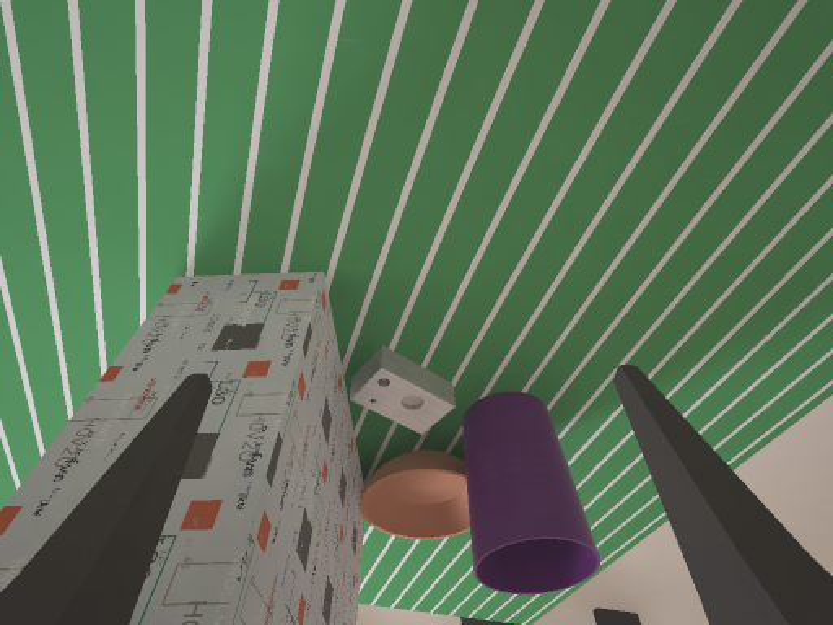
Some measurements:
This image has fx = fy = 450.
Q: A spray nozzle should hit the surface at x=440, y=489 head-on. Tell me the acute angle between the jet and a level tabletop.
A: Approx. 90 deg.
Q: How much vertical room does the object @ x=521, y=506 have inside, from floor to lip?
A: Approx. 4.3 in.
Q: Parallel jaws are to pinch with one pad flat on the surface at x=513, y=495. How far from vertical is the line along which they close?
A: Approx. 89 deg.
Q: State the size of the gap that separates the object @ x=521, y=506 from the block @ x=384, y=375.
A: Approx. 1.0 in.
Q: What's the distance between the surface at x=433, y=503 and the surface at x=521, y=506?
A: Approx. 6.9 in.
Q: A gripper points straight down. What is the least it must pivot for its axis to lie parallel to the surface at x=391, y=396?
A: Approx. 90 deg.
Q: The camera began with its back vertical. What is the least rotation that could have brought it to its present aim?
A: Approx. 53 deg.
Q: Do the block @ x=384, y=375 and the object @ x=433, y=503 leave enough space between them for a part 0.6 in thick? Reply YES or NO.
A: YES.
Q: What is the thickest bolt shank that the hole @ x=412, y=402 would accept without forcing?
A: Approx. 0.6 in.
